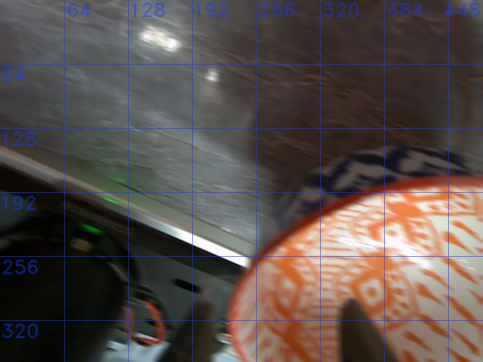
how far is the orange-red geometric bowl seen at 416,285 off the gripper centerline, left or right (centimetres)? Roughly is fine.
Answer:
right 7
